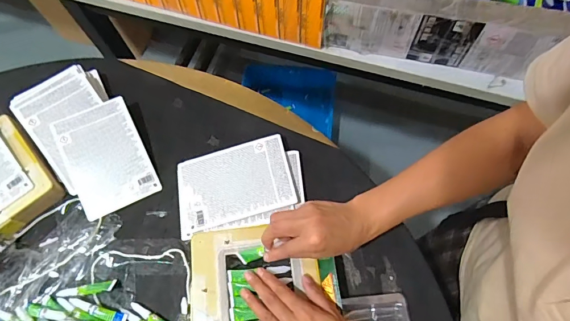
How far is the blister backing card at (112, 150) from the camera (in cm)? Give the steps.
Edge pixels: (84, 110), (126, 206)
Actual size ≈ 16.5 cm
Size in the image = sqrt((126 - 84)^2 + (206 - 110)^2) = 105 px
Focal length ≈ 370 px
Depth = focal length * actual size / size in the image = 370 * 16.5 / 105 = 58.1 cm
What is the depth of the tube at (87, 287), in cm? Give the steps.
Edge pixels: (55, 295), (115, 285)
Actual size ≈ 8.4 cm
Size in the image = sqrt((115 - 55)^2 + (295 - 285)^2) = 61 px
Depth = focal length * actual size / size in the image = 370 * 8.4 / 61 = 51.0 cm
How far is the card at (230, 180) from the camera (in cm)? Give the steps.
Edge pixels: (178, 202), (290, 168)
Actual size ≈ 17.8 cm
Size in the image = sqrt((290 - 178)^2 + (202 - 168)^2) = 117 px
Depth = focal length * actual size / size in the image = 370 * 17.8 / 117 = 56.3 cm
